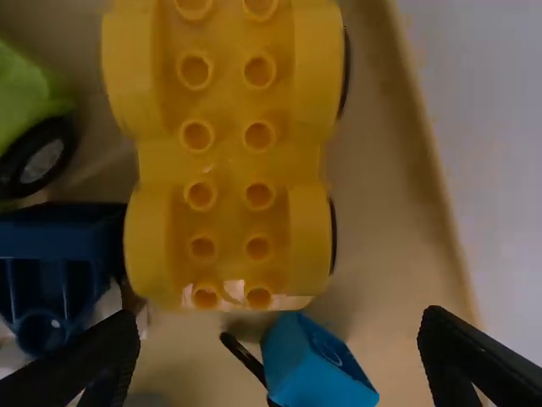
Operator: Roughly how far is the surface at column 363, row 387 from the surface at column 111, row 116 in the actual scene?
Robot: 12.5 cm
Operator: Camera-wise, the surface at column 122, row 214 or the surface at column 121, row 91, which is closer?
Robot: The surface at column 121, row 91
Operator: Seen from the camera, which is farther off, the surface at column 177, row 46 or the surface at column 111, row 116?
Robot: The surface at column 111, row 116
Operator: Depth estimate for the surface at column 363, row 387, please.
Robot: 11.1 cm
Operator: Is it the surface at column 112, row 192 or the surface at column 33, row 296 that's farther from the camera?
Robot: The surface at column 112, row 192
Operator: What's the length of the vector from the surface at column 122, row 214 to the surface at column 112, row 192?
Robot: 1.7 cm
